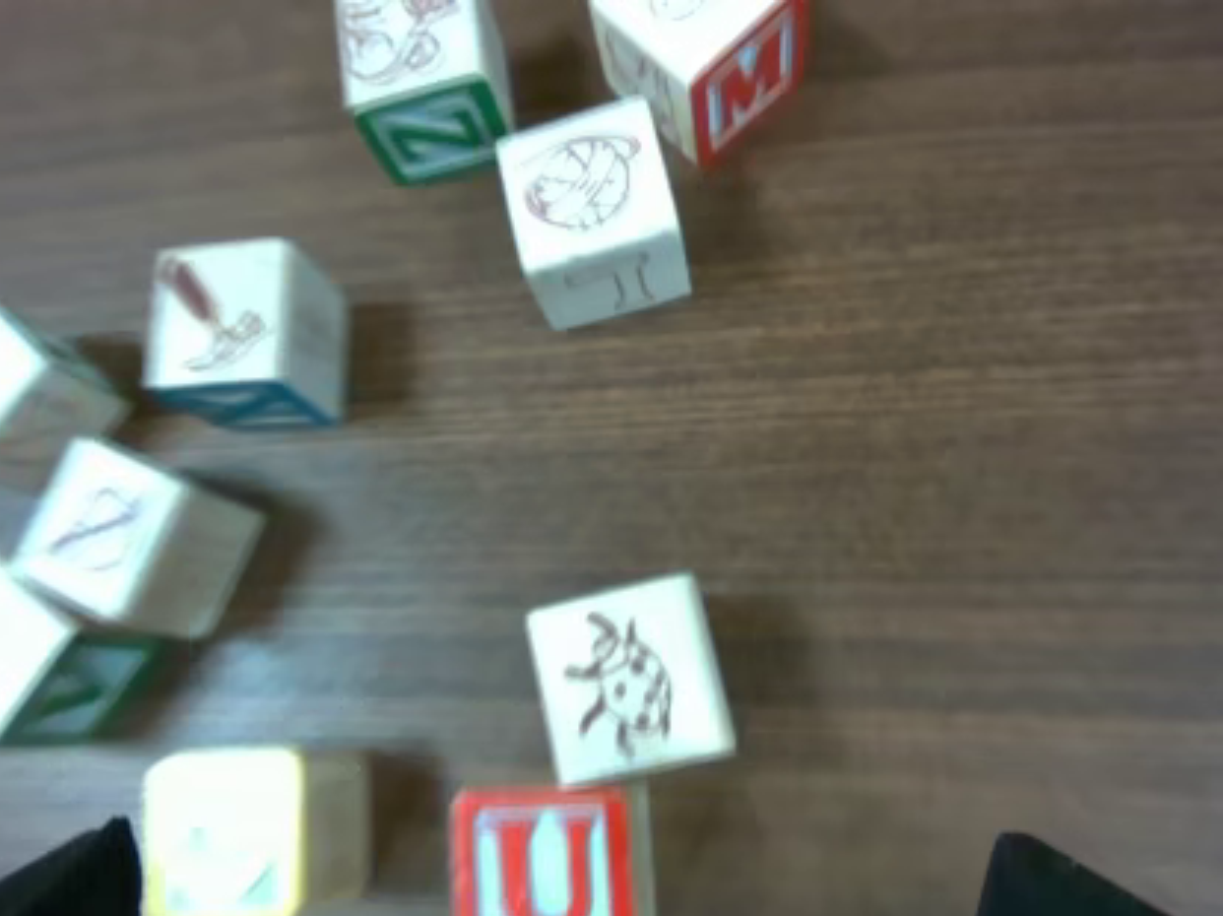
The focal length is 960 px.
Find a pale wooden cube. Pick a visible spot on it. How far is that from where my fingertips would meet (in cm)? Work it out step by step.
Where the fingertips would meet: pixel (555, 882), depth ≈ 9.5 cm
Pale wooden cube: pixel (583, 166), depth ≈ 18.3 cm
Ahead = object depth - fingertip depth = 18.3 - 9.5 = 8.8 cm
Right of the fingertips ≈ 0.5 cm
Down from the fingertips ≈ -10.4 cm
Straight-line distance = sqrt(ahead^2 + right^2 + down^2) = sqrt(8.8^2 + 0.5^2 + (-10.4)^2) = 13.6 cm
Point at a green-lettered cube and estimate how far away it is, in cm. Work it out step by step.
Location: (426, 60)
Edge pixels: (348, 96), (506, 78)
Apparent span = sqrt((506 - 348)^2 + (96 - 78)^2) = 159 px
Actual span ≈ 3.3 cm
Depth = focal length * actual span / apparent span = 960 * 3.3 / 159 = 19.9 cm
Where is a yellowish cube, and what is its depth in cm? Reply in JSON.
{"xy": [255, 822], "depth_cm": 17.0}
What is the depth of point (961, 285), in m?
0.193
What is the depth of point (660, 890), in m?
0.182
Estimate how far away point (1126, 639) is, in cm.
17.3
